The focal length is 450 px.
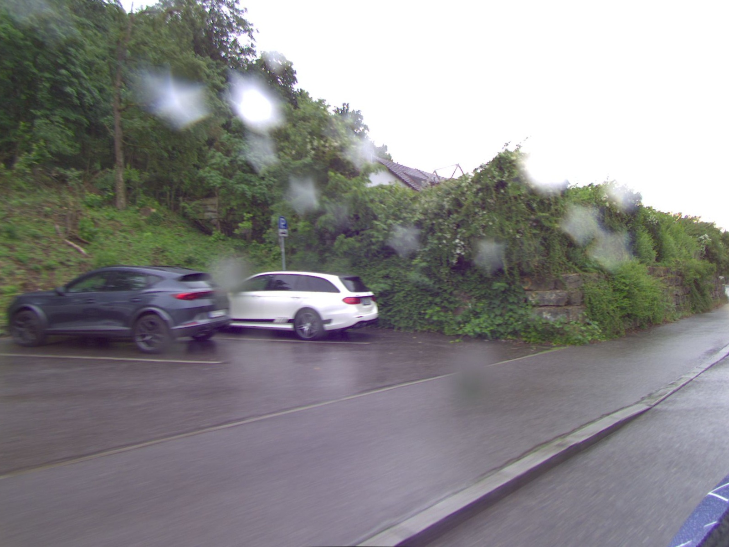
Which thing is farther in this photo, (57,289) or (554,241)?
(554,241)

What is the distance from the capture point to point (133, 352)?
794 centimetres

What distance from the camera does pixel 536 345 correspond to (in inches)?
375

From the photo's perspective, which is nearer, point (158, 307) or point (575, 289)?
point (158, 307)

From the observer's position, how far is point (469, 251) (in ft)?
37.2

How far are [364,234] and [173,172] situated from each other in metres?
14.5

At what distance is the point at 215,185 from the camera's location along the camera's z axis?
20322 millimetres

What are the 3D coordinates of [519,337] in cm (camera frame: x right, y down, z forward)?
(353, 141, 1038)

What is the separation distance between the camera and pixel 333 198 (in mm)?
13122

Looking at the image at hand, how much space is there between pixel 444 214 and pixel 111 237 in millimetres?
12102

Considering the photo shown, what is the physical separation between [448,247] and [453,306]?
1.46 meters

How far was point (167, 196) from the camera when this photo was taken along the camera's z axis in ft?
74.9

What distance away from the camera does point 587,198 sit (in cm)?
1170

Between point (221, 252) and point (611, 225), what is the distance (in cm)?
1375

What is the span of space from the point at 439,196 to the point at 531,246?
2801 mm

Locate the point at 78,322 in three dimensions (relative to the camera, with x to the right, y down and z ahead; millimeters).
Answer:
(-5268, 865, 8298)

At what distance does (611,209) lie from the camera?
13.6m

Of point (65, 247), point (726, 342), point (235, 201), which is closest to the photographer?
point (726, 342)

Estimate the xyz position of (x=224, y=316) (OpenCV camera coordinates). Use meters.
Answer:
(-2.73, 0.80, 8.82)

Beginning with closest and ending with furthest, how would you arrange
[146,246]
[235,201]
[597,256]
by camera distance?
[597,256] < [146,246] < [235,201]

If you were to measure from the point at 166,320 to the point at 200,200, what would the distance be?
15.9m

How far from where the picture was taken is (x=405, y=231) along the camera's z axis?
41.4ft

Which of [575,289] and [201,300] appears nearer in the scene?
[201,300]
